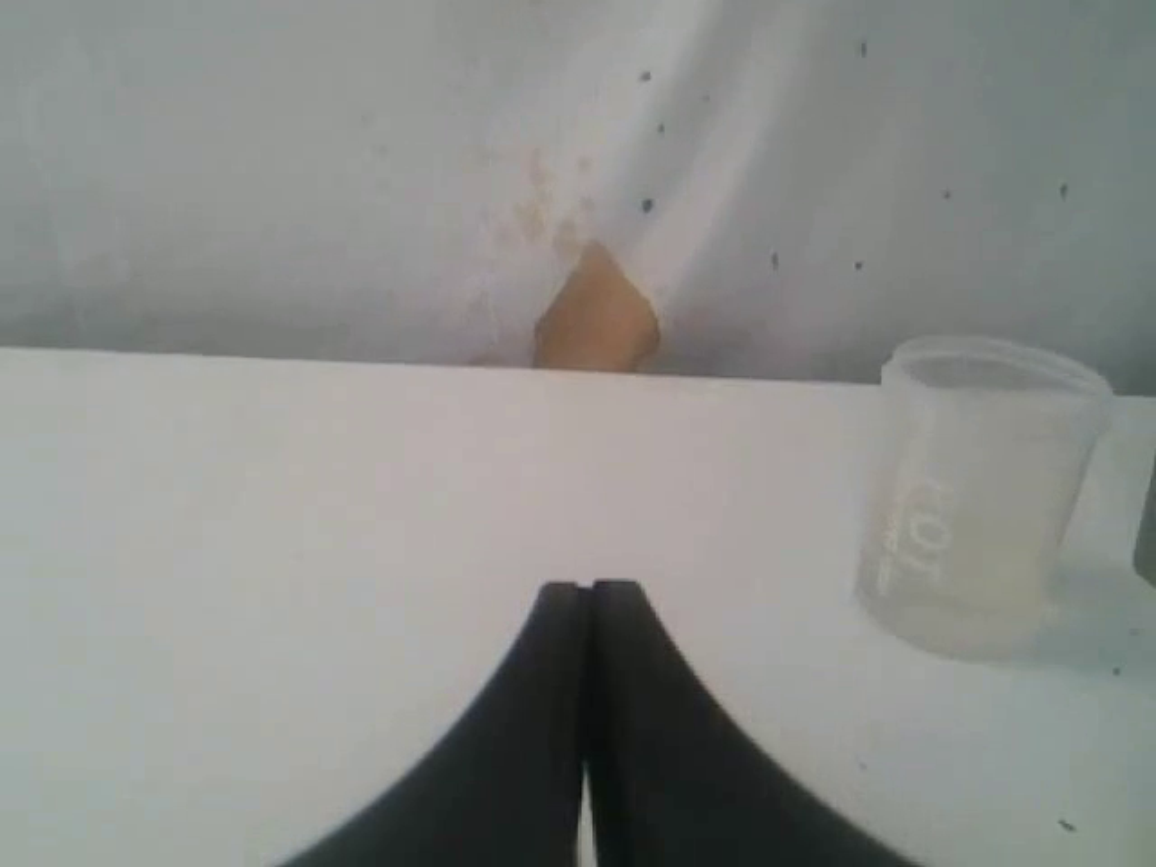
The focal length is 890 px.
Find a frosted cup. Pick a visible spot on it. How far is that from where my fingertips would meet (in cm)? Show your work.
Where the fingertips would meet: pixel (587, 630), depth ~ 12.0 cm
Frosted cup: pixel (997, 423), depth ~ 38.6 cm
Ahead = object depth - fingertip depth = 38.6 - 12.0 = 26.6 cm
Right of the fingertips ~ 18.0 cm
Down from the fingertips ~ -1.9 cm
Straight-line distance = sqrt(ahead**2 + right**2 + down**2) = sqrt(26.6**2 + 18.0**2 + (-1.9)**2) = 32.2 cm
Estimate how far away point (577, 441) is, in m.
0.640
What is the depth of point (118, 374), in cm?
70.7
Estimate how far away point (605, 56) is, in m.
0.709
